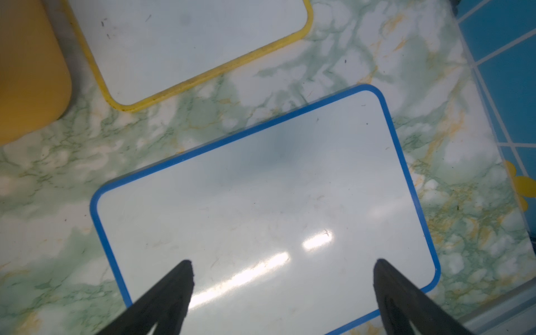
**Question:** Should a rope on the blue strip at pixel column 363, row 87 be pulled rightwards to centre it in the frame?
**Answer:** no

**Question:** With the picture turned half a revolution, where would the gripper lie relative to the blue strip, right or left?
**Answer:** right

